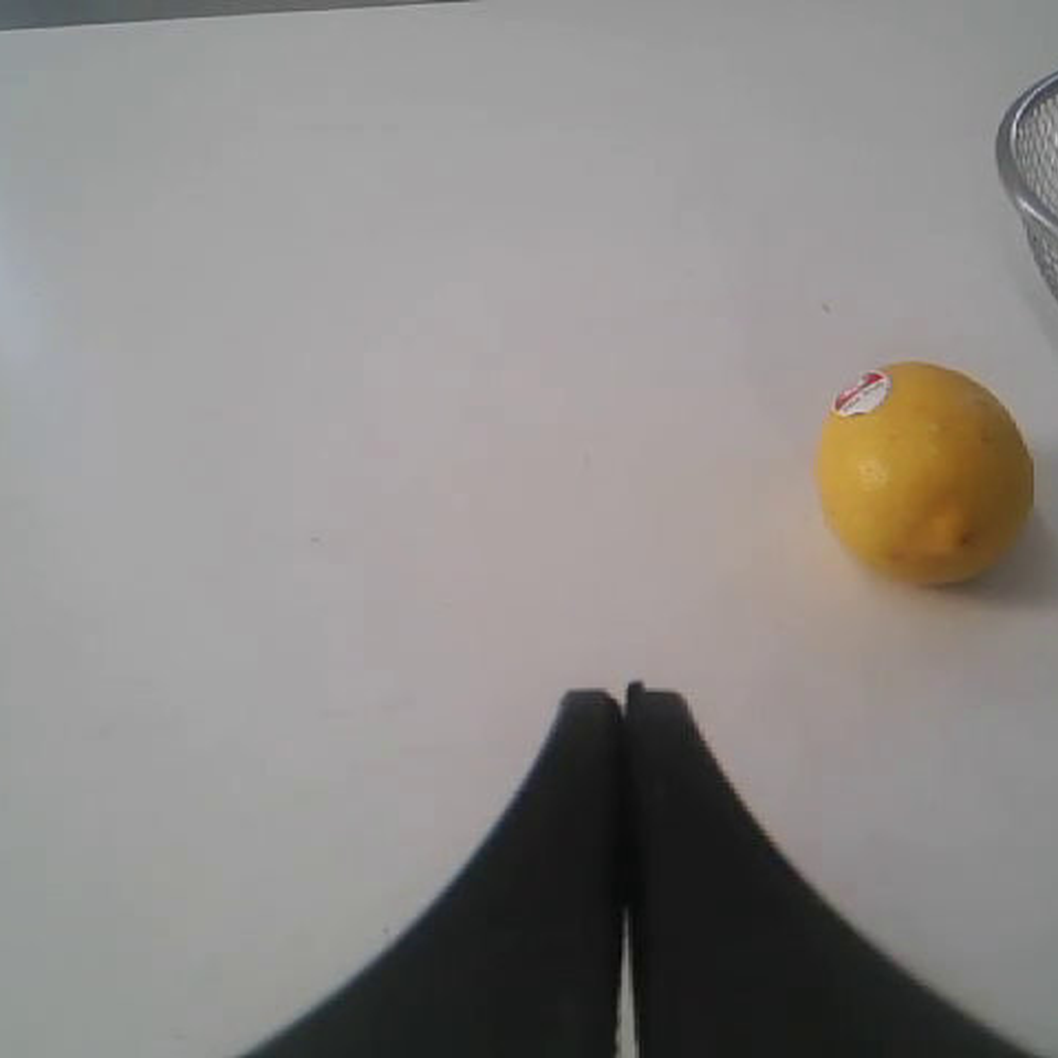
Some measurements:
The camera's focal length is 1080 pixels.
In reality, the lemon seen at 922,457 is 5.5 cm wide.
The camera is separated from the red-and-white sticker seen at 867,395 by 28.6 cm.
